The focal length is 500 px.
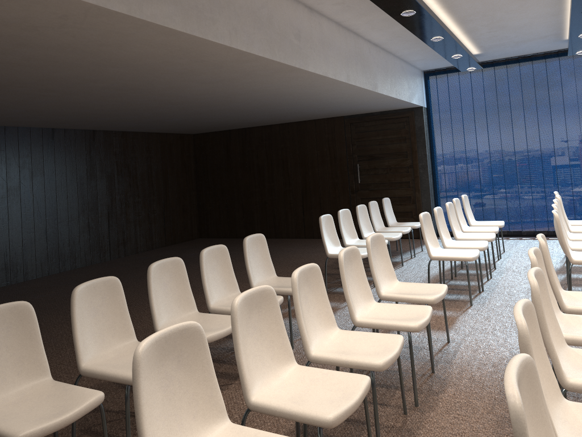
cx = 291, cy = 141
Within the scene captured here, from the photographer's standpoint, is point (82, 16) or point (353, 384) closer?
point (353, 384)

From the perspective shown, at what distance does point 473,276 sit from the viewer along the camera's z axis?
6141 millimetres

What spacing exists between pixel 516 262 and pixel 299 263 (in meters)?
3.10

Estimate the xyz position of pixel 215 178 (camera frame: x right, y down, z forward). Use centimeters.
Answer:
(-174, 85, 1152)

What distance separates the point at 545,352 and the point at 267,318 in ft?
4.13

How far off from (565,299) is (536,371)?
7.49 feet

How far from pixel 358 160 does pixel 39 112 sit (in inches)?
228

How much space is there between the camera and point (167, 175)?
10.9 meters

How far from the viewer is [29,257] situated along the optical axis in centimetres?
800

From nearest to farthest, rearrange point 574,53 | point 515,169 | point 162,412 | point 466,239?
point 162,412 → point 466,239 → point 574,53 → point 515,169

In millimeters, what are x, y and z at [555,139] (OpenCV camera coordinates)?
(4475, -30, 8424)

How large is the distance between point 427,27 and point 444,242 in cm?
243

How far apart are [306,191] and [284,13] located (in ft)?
20.0

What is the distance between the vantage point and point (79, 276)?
26.1 feet

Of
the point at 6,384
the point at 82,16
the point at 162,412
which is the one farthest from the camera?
the point at 82,16

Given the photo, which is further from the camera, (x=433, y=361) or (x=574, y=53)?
(x=574, y=53)

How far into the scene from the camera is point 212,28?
371cm

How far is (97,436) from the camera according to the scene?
291cm

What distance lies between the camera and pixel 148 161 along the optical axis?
1049 centimetres

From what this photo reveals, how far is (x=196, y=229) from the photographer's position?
11.6 meters

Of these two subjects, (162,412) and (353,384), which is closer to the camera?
(162,412)

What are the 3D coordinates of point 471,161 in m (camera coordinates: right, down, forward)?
(3.29, 0.37, 9.07)

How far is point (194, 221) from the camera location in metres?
11.6
